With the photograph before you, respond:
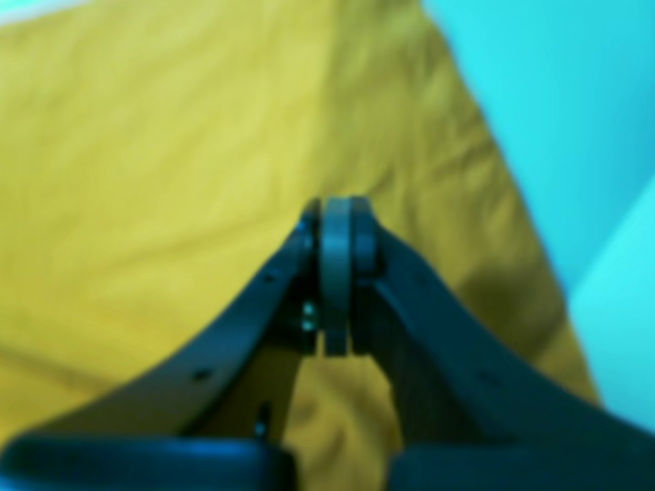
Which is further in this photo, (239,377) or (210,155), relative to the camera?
(210,155)

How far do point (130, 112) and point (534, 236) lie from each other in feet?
0.731

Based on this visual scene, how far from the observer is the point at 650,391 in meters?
0.158

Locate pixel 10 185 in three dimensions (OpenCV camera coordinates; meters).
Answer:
(-0.169, -0.032, 0.206)

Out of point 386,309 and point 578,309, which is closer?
point 386,309

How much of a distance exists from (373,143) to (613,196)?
0.123m

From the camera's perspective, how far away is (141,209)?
197 millimetres

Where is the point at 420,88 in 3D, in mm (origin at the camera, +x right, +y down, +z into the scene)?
(50, -84, 199)

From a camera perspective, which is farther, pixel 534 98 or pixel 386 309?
pixel 534 98

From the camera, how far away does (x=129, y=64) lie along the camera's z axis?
21.8 centimetres

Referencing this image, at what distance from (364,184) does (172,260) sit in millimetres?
103

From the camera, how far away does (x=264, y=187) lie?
0.195m

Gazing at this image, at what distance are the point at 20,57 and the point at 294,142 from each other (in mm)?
174

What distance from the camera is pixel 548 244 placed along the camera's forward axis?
0.579 feet

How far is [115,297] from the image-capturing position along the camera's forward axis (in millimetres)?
189

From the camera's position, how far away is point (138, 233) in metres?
0.195

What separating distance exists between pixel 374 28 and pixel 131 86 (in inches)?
5.55

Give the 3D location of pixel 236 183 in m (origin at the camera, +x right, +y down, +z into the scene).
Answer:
(-0.047, -0.032, 0.197)

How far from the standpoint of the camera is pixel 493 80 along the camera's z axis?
0.647ft

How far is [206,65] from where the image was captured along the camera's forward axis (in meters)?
0.214
